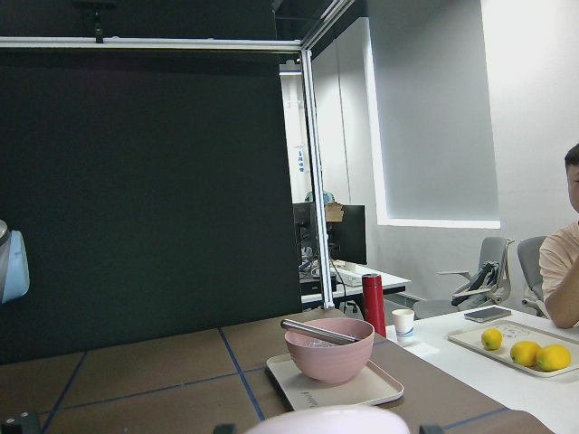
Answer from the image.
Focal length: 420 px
**Question:** Estimate, in the real 3D scene, the distance from pixel column 52, row 331 to pixel column 73, row 173.
**Answer:** About 1.6 feet.

**Question:** What's the camera depth reading for pixel column 67, row 106?
**Answer:** About 4.1 feet.

**Question:** Given 20 feet, is pixel column 498, row 263 nearer the camera than that? (Y/N)
**Answer:** Y.

**Question:** Tell me how far into the scene pixel column 11, row 110 sits, measured from the camera.
**Answer:** About 4.0 feet.

**Question:** What's the range from the camera to pixel column 52, row 331?
**Answer:** About 4.0 feet.

**Question:** Estimate the distance from the camera to pixel column 73, row 173.
**Answer:** About 4.1 feet.

**Question:** Looking at this photo, what's the depth of pixel column 112, row 288?
**Answer:** About 4.2 feet.

